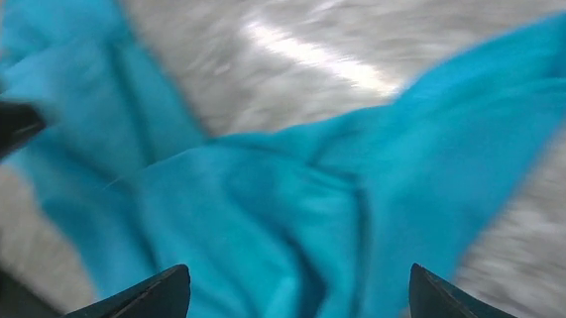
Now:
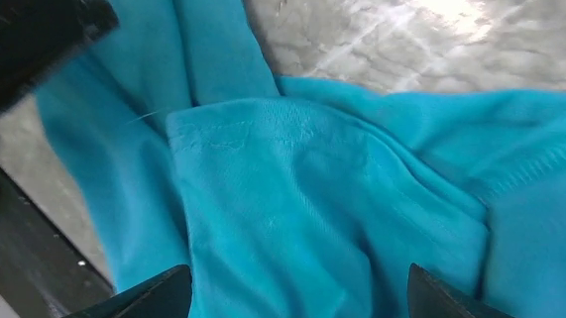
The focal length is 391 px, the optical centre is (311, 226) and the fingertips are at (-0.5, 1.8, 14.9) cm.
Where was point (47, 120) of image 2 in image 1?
[45, 205]
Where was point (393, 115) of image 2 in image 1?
[288, 142]
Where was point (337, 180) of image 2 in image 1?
[258, 196]
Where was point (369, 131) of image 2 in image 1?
[274, 156]
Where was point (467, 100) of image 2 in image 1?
[333, 122]
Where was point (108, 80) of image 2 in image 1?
[83, 161]
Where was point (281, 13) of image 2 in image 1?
[204, 97]
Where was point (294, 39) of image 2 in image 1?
[216, 111]
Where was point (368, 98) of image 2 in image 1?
[270, 138]
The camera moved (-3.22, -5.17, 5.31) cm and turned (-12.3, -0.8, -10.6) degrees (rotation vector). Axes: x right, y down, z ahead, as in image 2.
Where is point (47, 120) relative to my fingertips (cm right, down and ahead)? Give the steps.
Match in image 1: (45, 205)
Lens distortion: small
With the camera's turn undone = (45, 205) rotated by (12.3, 0.8, 10.6) degrees = (57, 69)
Disparity in y = 69 − 120 = -51 px
Pixels from centre = 69 − 226 = -157 px
Depth = (focal length × move down − pixels from centre × move ahead) ÷ disparity = (391 × (-5.17) − (-157) × 5.31) ÷ (-51) = (-2021.47 − (-833.67)) ÷ (-51) = -1187.8 ÷ (-51) = 23.3 cm
Right of the camera ≈ -15.9 cm
Down from the camera ≈ -6.4 cm
From the fingertips = (right, down, depth) − fingertips = (-15.9, -6.4, 23.3) − (-0.5, 1.8, 14.9) = (-15.4, -8.2, 8.4) cm
If I closed now, would that point be between the fingertips? no
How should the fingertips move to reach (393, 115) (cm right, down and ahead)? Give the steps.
Match in image 1: (288, 142)
Lens distortion: small
With the camera's turn undone = (288, 142) rotated by (12.3, 0.8, 10.6) degrees = (317, 46)
Disparity in x = 317 − 393 = -76 px
Pixels from centre = 317 − 311 = 6 px
Depth = (focal length × move right − pixels from centre × move ahead) ÷ disparity = (391 × (-3.22) − 6 × 5.31) ÷ (-76) = (-1259.02 − 31.86) ÷ (-76) = -1290.88 ÷ (-76) = 17.0 cm
Right of the camera = (x − centre x) × depth ÷ focal length = (393 − 311) × 17.0 ÷ 391 = 3.6 cm
Down from the camera = (y − centre y) × depth ÷ focal length = (115 − 226) × 17.0 ÷ 391 = -4.8 cm
From the fingertips = (right, down, depth) − fingertips = (3.6, -4.8, 17.0) − (-0.5, 1.8, 14.9) = (4.1, -6.6, 2.1) cm
If I closed now, would that point be between the fingertips? no
